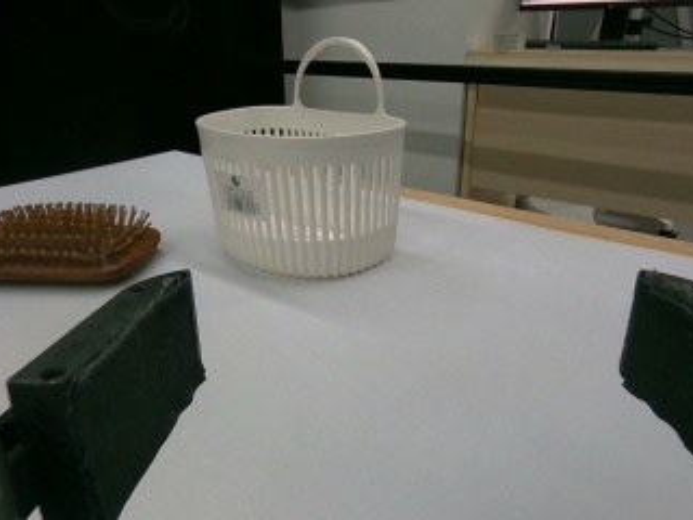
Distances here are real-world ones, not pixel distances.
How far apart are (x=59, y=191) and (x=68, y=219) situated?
22.3cm

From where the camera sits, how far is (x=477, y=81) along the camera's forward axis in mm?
1111

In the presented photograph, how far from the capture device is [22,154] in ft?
4.22

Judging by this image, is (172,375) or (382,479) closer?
(172,375)

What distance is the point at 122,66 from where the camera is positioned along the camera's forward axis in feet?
4.71

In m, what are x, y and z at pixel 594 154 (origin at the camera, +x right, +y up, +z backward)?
(0.705, 0.298, -1.300)

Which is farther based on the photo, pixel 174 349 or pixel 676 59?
pixel 676 59

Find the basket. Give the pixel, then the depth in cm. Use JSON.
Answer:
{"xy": [302, 185], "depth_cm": 30.2}

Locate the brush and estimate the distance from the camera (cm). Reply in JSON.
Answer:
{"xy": [55, 245], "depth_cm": 33.4}

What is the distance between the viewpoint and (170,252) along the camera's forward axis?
0.38 m

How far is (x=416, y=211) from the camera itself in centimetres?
46.7

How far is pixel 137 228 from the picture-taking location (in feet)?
1.19

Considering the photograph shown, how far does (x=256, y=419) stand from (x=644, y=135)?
1.36 m

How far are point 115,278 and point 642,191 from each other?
1.37m

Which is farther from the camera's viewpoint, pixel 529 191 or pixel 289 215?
pixel 529 191

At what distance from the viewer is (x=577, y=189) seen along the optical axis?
53.68 inches

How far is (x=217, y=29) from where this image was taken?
149.7 cm

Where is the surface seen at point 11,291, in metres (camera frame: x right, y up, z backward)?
(-0.227, -0.021, -0.328)

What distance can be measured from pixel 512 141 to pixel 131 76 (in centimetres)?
118.2
